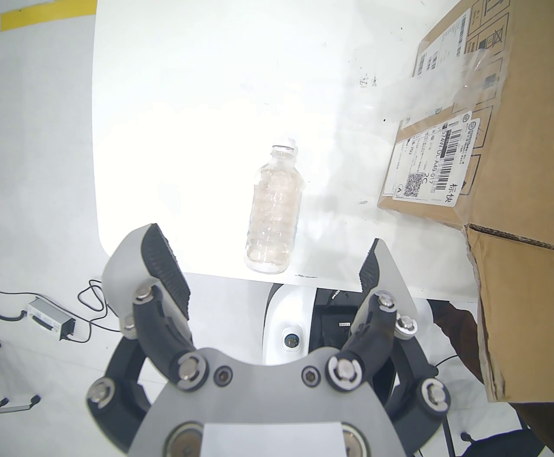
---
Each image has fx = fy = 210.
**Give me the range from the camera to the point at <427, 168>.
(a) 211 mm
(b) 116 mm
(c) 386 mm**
(a) 211 mm

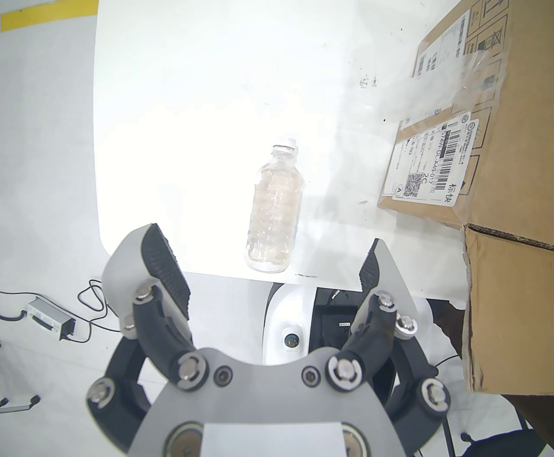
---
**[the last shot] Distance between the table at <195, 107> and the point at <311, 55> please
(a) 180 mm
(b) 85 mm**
(a) 180 mm

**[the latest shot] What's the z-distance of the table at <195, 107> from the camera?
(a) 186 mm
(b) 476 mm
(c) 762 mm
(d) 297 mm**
(d) 297 mm

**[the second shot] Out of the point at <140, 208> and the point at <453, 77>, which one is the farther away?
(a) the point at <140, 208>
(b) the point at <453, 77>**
(a) the point at <140, 208>

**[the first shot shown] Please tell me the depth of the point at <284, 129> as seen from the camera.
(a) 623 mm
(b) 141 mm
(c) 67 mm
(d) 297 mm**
(d) 297 mm

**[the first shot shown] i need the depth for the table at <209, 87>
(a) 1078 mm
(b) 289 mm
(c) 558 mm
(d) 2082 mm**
(b) 289 mm

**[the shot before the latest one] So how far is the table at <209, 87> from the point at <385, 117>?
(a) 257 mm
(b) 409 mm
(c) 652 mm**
(a) 257 mm

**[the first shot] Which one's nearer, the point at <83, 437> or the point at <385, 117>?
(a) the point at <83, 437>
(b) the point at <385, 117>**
(b) the point at <385, 117>

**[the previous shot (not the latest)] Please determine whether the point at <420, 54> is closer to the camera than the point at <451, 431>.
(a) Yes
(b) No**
(a) Yes

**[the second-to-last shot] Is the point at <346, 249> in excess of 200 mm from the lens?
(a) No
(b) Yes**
(b) Yes

